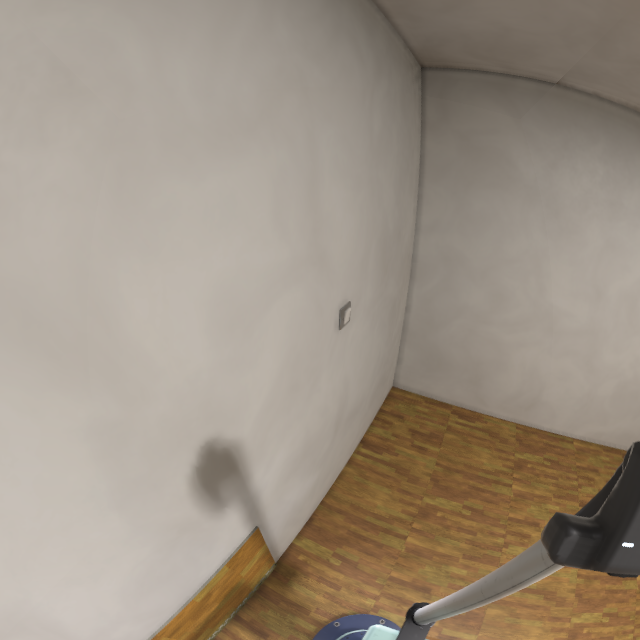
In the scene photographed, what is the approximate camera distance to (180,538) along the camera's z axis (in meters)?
0.555

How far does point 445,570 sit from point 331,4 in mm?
2434

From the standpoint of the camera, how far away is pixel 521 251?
5.081ft

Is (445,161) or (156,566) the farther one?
(445,161)

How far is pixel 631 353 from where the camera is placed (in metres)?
1.275

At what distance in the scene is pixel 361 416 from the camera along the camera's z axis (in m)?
1.801

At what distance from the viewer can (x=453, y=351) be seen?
208.7 cm

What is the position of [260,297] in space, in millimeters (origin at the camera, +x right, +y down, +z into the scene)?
(-134, -51, 659)

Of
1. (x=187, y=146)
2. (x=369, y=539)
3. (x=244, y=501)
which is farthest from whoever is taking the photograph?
(x=369, y=539)

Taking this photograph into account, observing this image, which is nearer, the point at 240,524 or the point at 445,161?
the point at 240,524

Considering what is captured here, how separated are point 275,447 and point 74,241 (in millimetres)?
819

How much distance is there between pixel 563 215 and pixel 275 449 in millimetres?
1990

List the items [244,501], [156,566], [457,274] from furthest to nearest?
[457,274], [244,501], [156,566]

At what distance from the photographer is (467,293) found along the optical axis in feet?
6.104

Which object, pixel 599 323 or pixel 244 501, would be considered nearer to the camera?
pixel 244 501

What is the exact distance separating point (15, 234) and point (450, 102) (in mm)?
2068

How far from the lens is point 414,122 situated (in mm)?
1400

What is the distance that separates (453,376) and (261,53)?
2.329 meters

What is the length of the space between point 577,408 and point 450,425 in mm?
1113

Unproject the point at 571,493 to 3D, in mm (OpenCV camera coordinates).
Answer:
(1797, 1239, 1309)

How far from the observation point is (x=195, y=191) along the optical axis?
42.9 centimetres

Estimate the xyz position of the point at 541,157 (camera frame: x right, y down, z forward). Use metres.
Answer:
(1.324, -0.971, 1.233)

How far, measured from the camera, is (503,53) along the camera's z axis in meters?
0.859
